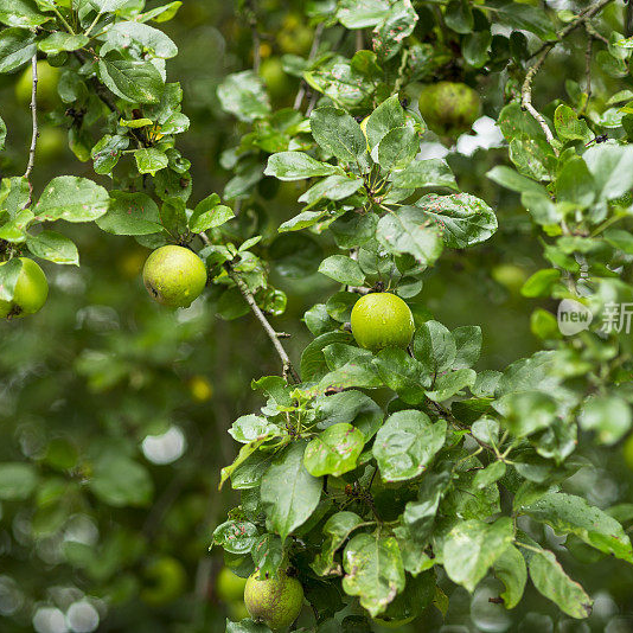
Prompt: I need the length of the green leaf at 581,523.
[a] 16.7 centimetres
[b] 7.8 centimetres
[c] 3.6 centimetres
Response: [b] 7.8 centimetres

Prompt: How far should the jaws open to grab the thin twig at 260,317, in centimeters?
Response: 0.6 centimetres

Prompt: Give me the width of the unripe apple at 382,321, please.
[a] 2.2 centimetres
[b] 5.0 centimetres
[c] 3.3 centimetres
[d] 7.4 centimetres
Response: [b] 5.0 centimetres

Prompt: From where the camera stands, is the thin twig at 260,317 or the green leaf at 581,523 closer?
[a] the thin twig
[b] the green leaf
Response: [b] the green leaf

